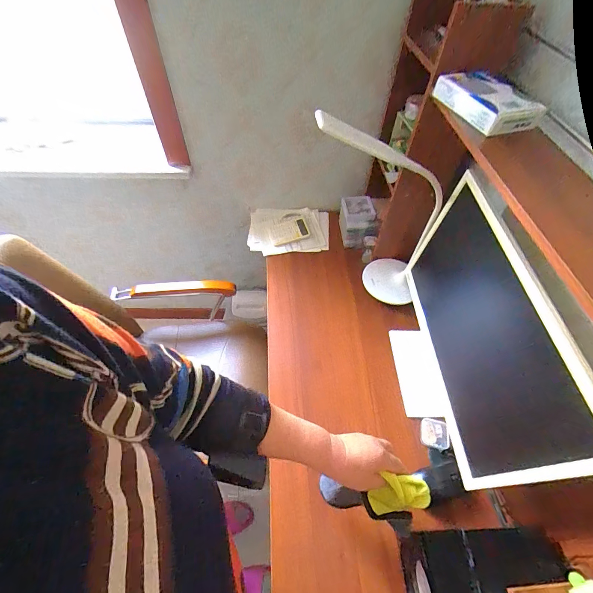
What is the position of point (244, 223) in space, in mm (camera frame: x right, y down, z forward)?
(-200, -284, 1208)

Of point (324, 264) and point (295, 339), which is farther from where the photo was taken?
point (324, 264)

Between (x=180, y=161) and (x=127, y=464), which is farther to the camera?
(x=180, y=161)

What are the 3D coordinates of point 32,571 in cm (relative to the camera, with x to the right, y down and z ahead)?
(-23.3, 24.3, 27.5)

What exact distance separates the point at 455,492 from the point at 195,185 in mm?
1090

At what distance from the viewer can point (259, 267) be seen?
1.416 m

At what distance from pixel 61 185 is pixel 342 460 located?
1.184 metres

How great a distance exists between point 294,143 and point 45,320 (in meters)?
0.958

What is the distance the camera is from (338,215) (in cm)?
105.7

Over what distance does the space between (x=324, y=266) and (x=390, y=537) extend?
2.243ft

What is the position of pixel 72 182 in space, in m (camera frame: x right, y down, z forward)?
(-0.736, -0.373, 1.025)

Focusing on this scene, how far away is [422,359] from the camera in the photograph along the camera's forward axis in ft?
2.602

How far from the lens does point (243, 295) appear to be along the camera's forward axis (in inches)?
56.02

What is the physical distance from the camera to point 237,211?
1.157m

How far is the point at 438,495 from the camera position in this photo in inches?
23.47

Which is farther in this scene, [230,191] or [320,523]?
[230,191]

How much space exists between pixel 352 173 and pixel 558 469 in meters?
0.969

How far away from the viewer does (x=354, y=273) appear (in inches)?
37.66

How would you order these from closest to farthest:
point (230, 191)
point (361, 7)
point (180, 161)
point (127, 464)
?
point (127, 464), point (361, 7), point (180, 161), point (230, 191)

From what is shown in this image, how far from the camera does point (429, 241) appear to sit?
749 mm

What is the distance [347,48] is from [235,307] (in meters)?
0.997

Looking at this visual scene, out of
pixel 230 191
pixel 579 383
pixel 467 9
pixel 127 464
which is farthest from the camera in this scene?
pixel 230 191

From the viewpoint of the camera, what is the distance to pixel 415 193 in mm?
776
